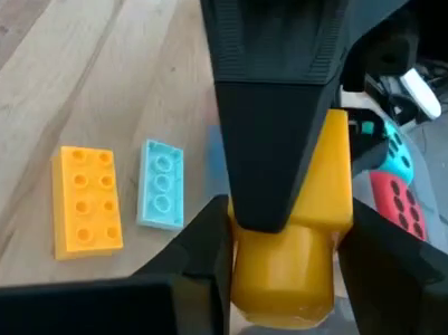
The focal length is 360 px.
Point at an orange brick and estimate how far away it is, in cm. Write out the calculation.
Location: (85, 200)
Opposite edges: (83, 148), (88, 256)
Span in pixels = √((88 - 83)² + (256 - 148)²) = 108 px
Real span ≈ 6.3 cm
Distance = focal length · real span / span in pixels = 360 · 6.3 / 108 = 21.0 cm
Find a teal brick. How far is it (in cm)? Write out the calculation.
Location: (162, 182)
Opposite edges: (139, 184), (183, 184)
Span in pixels = 183 - 139 = 44 px
Real span ≈ 3.3 cm
Distance = focal length · real span / span in pixels = 360 · 3.3 / 44 = 27.0 cm
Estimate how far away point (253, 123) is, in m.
0.081
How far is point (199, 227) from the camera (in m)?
0.082
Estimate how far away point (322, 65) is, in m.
0.080
